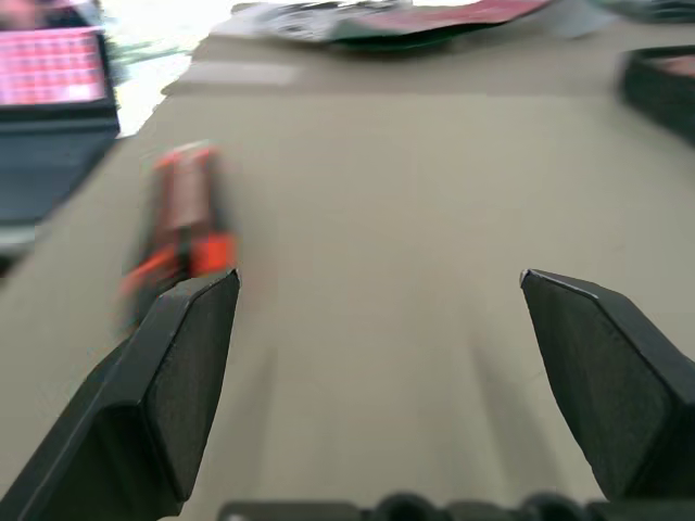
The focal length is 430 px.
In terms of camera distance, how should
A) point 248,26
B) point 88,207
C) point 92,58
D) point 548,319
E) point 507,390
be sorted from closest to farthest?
point 548,319 → point 507,390 → point 88,207 → point 248,26 → point 92,58

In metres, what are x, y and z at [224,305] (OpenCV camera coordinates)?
(-0.027, 0.009, 0.094)

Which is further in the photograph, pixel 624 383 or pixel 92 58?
pixel 92 58

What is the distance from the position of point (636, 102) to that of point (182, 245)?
328mm

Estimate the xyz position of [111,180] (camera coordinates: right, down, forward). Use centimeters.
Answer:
(-13.9, -4.9, 25.1)

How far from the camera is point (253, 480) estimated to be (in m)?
0.120

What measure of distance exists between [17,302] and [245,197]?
0.112 m

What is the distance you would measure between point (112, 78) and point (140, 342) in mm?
777

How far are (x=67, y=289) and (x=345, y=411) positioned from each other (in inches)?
5.16

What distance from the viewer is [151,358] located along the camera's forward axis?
64 millimetres

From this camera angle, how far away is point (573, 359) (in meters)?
0.082

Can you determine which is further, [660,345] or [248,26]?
[248,26]

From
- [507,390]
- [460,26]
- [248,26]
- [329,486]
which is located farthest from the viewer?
[248,26]

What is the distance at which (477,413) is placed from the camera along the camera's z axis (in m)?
0.135

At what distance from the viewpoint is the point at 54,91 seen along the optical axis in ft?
2.250

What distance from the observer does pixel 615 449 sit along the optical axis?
6.9 cm

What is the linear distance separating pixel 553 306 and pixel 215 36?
20.82 inches

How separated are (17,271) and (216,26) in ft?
1.465

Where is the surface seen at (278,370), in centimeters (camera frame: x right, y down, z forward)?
(-2.4, 3.7, 14.7)

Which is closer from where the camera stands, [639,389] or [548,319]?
[639,389]

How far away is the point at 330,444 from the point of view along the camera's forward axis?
0.127 metres

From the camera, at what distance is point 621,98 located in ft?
1.066

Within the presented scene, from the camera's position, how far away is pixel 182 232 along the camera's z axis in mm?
179
